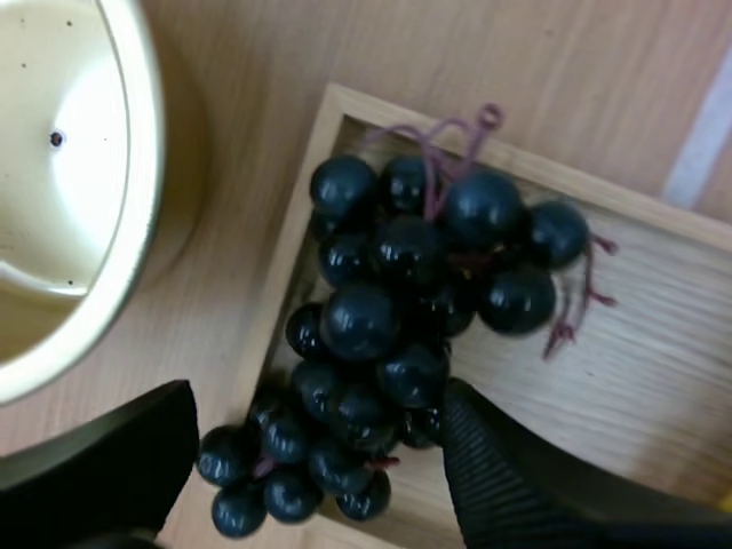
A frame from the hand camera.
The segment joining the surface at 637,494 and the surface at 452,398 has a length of 5.3 cm.
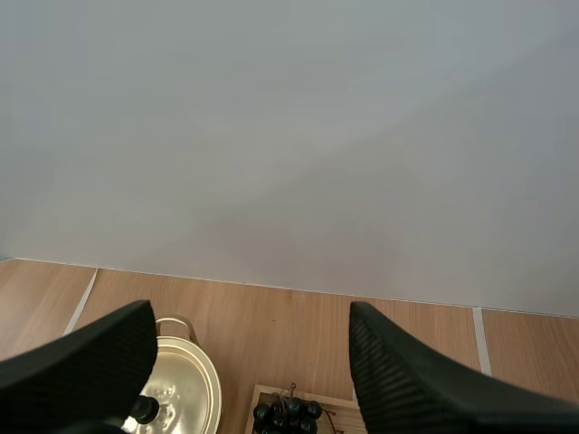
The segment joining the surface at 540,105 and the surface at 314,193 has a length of 19.7 cm.
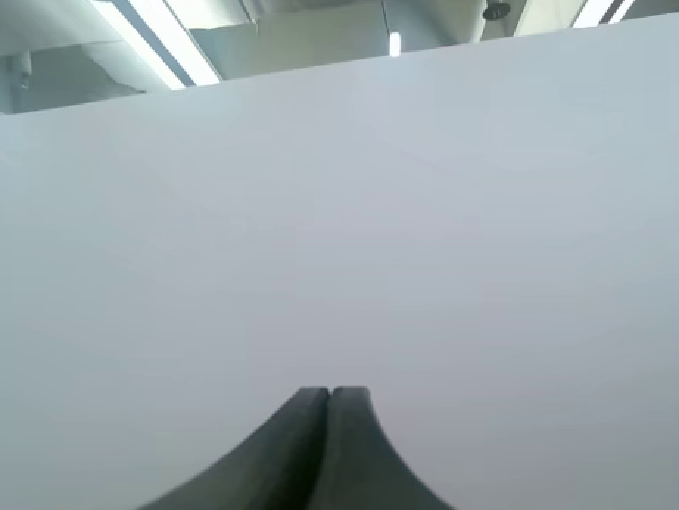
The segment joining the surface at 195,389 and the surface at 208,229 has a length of 12.7 cm.
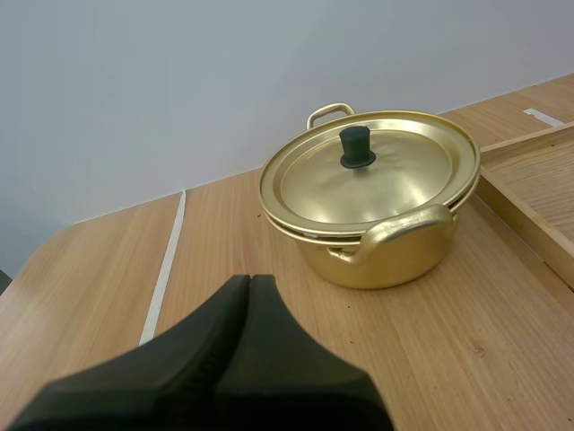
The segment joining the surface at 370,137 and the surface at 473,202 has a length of 11.8 cm.
